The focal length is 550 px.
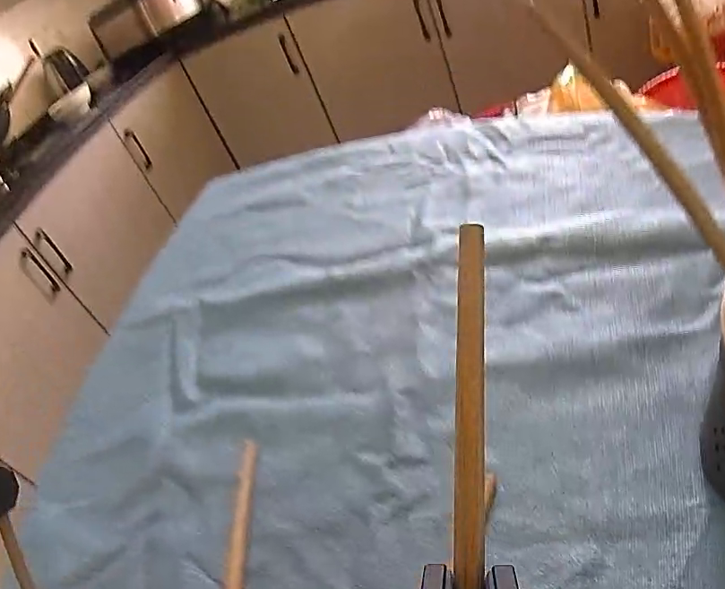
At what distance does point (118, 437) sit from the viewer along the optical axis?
372 millimetres

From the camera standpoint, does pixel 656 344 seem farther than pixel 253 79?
No

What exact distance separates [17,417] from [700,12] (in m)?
1.56

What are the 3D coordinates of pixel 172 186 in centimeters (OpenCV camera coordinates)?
(-53.1, -32.0, 146.4)

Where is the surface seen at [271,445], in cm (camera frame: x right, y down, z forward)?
(-5.4, 8.6, 31.1)

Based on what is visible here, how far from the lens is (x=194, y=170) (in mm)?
1557

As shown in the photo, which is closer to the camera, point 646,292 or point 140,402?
point 646,292

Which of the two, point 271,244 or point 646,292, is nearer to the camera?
point 646,292

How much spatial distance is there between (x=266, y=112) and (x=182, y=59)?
0.32m

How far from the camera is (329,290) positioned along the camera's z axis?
15.53 inches

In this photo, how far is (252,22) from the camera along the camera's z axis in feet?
4.55

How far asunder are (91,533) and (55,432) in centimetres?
84.0

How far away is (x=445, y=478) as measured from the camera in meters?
0.26

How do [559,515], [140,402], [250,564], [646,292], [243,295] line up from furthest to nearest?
1. [243,295]
2. [140,402]
3. [646,292]
4. [250,564]
5. [559,515]

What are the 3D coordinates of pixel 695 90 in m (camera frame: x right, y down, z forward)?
(0.096, -0.070, 0.140)

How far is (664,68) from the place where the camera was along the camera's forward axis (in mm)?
1185

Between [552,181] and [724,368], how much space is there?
26.4cm

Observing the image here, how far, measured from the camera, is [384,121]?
60.53 inches

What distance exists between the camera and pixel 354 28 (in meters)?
1.35

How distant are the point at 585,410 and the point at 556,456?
3.1 cm

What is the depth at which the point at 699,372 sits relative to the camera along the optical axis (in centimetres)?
24.6

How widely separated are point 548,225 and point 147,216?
48.04 inches

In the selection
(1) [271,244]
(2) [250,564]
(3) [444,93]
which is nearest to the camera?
(2) [250,564]
